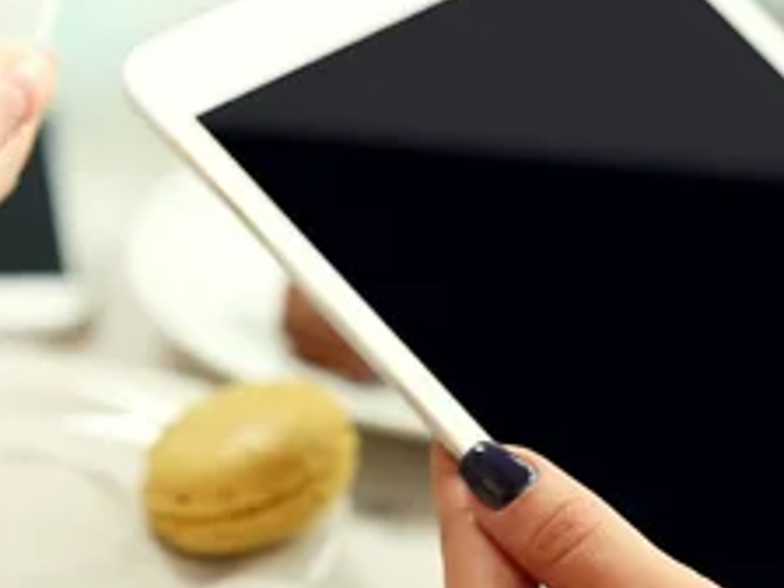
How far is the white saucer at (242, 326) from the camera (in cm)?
120.6
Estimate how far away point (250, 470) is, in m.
1.104
